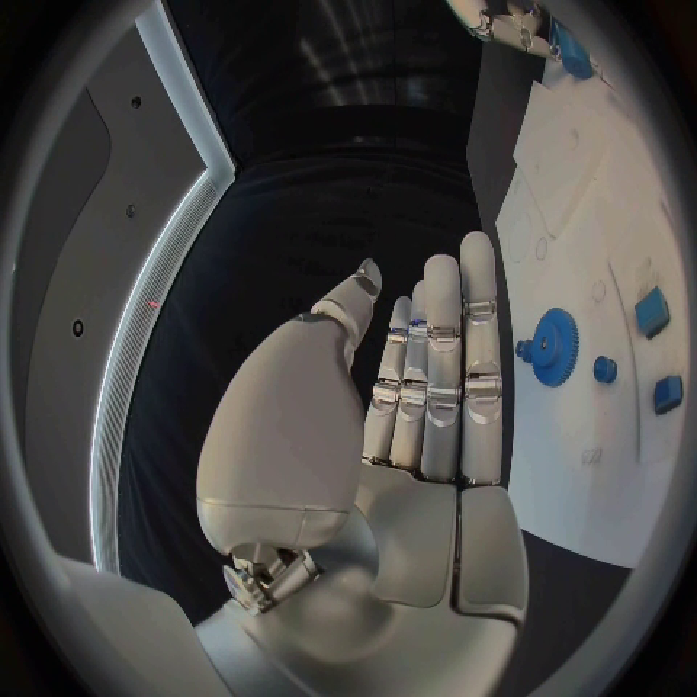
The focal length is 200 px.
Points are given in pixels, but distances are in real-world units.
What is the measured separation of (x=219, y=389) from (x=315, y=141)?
56.95 inches

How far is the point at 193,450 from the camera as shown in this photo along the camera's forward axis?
591 mm

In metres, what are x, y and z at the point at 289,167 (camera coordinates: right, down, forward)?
(-0.420, -0.998, 1.095)

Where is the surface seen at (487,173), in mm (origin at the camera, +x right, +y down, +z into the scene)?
(345, -356, 348)

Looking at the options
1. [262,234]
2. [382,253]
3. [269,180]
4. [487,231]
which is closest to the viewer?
[487,231]

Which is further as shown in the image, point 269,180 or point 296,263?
point 269,180

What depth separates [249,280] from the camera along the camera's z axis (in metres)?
0.788

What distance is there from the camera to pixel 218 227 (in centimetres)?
101.7

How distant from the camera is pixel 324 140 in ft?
3.645

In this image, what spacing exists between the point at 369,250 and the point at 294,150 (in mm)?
1140

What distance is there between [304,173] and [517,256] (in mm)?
1239

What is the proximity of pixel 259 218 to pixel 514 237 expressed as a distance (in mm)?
1141

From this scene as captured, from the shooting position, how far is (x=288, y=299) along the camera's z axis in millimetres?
714

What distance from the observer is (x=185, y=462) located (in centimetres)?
58.2

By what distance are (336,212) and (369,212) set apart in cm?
15.8

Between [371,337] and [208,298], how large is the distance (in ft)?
2.660

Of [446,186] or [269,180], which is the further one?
[269,180]

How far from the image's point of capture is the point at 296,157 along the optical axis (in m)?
1.133

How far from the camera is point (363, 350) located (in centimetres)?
61.0

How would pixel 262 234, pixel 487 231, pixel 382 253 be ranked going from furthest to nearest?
pixel 262 234 → pixel 382 253 → pixel 487 231

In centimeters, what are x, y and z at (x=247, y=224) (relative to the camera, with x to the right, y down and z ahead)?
(-58.8, -56.9, 94.4)

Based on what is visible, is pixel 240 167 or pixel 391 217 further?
pixel 240 167

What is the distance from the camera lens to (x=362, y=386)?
1.899ft
